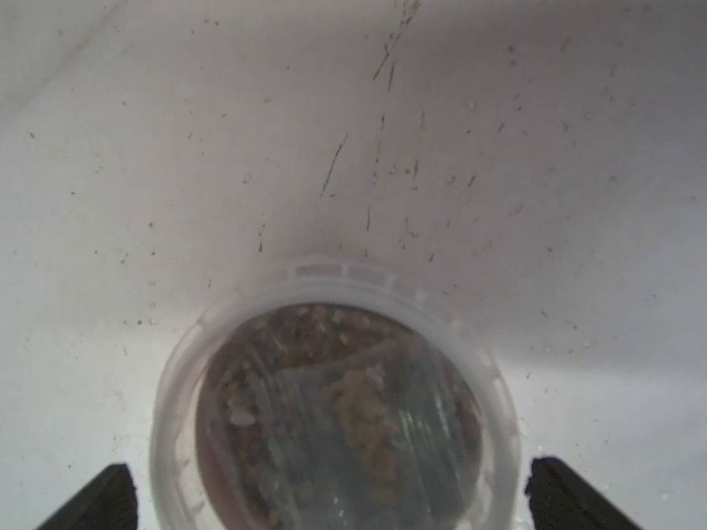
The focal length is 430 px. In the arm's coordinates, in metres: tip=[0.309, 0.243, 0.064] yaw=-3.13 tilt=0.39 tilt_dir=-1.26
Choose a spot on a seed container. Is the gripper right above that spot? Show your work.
Seed container: at (333, 443)
Where the gripper would land: (331, 484)
Offset right in the picture ≈ 0.002 m
Offset up in the picture ≈ 0.015 m
Picture right, in the arm's axes = (cos(yaw), sin(yaw)) = (cos(-3.13), sin(-3.13)) = (-1.000, -0.012)
Picture up, in the arm's axes = (-sin(yaw), cos(yaw)) = (0.012, -1.000)
Move = offset right * picture right + offset up * picture up = 0.002 * (-1.000, -0.012) + 0.015 * (0.012, -1.000) = (-0.002, -0.015) m
New position = tip + move = (0.309, 0.243) + (-0.002, -0.015) = (0.307, 0.228) m
Length of the move = sqrt((-0.002)^2 + (-0.015)^2) = 0.015 m
Lined up (within 0.02 m)? 0.015 < 0.02, so yes
